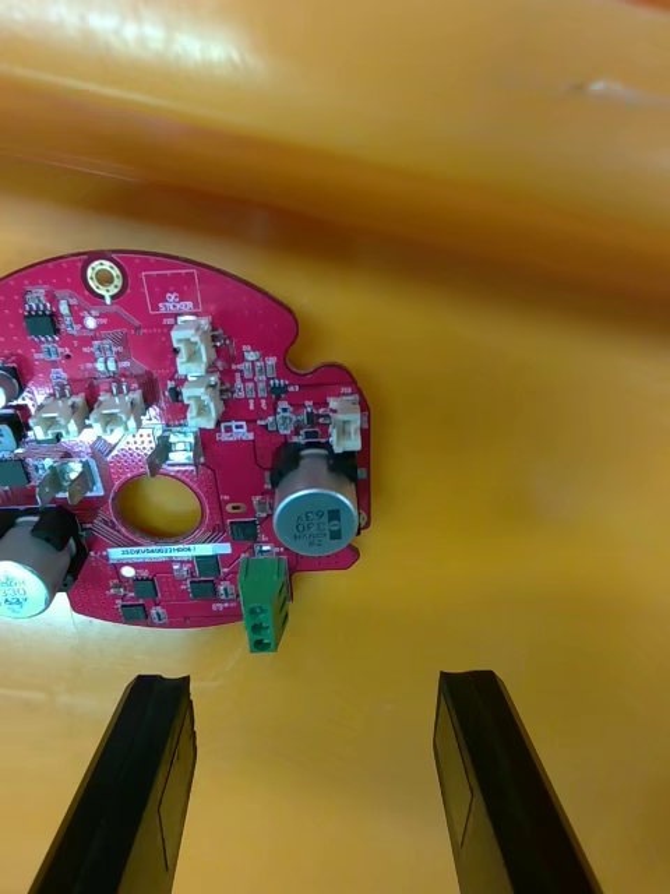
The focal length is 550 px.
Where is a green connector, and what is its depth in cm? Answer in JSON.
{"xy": [264, 591], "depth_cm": 11.8}
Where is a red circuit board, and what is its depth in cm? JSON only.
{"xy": [251, 337], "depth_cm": 10.0}
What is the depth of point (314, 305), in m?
0.111
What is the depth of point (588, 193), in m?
0.104
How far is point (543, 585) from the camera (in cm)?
13.6
